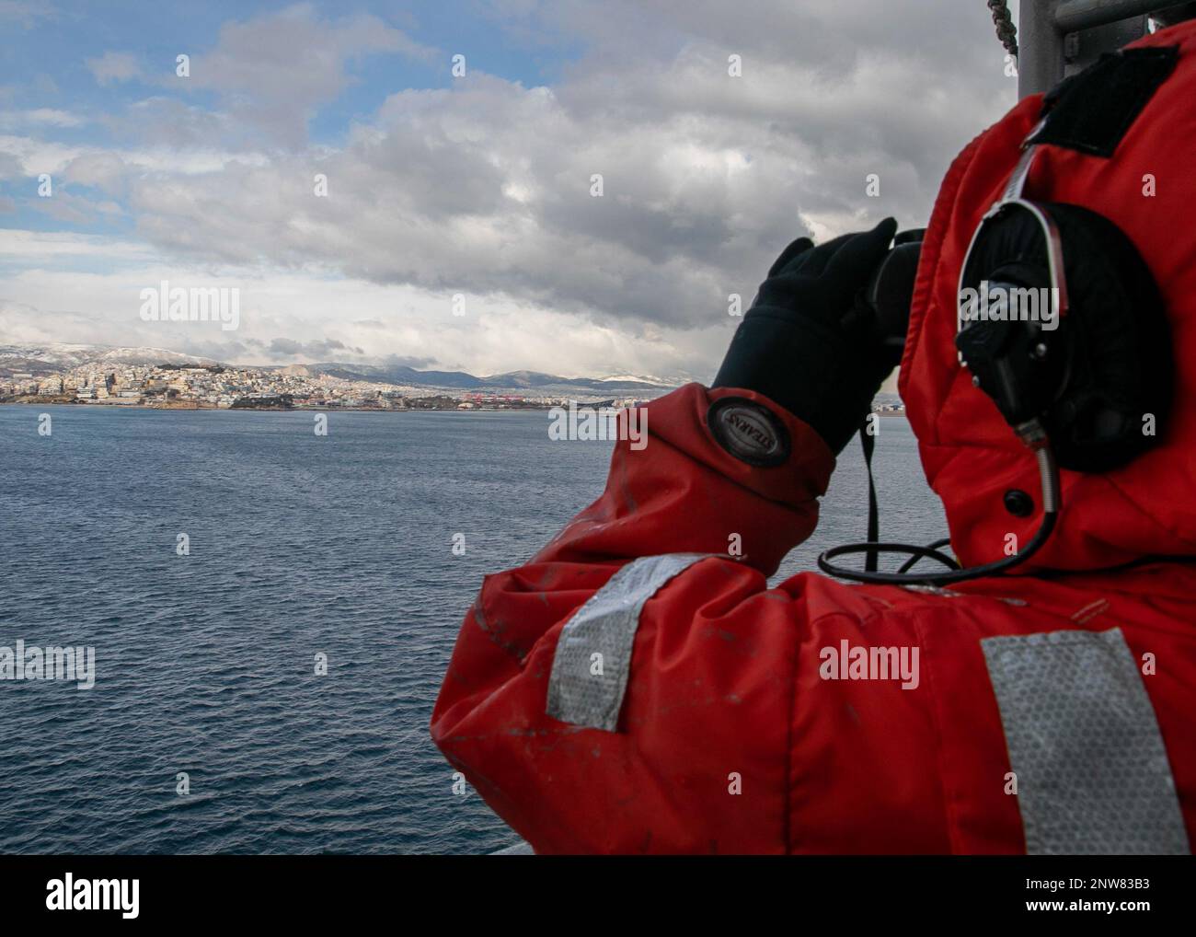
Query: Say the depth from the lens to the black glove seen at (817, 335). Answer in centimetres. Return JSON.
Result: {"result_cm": 72.1}
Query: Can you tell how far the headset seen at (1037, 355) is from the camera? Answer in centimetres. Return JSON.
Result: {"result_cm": 50.7}
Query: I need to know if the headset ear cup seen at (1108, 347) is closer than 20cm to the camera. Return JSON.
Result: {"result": false}
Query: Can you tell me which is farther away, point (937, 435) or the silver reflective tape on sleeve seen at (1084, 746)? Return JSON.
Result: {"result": "point (937, 435)"}
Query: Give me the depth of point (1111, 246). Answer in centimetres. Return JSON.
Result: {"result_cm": 48.1}
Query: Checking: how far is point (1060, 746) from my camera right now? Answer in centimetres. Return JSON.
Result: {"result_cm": 48.6}
